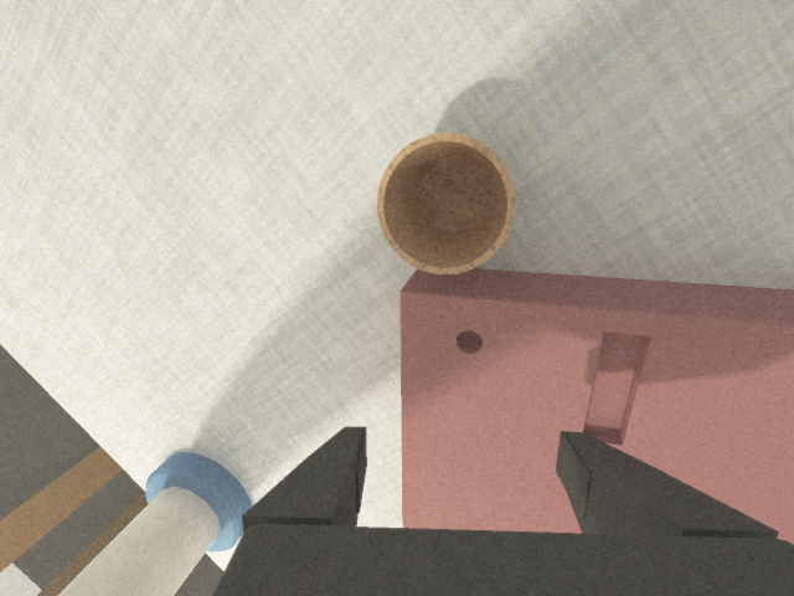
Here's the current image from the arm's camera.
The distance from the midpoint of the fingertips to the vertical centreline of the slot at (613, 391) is 5.6cm.
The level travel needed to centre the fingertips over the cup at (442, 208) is 7.7cm.
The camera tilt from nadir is 27°.
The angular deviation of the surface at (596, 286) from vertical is 0°.
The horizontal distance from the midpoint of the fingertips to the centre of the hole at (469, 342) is 1.9cm.
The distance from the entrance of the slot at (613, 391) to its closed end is 0.7cm.
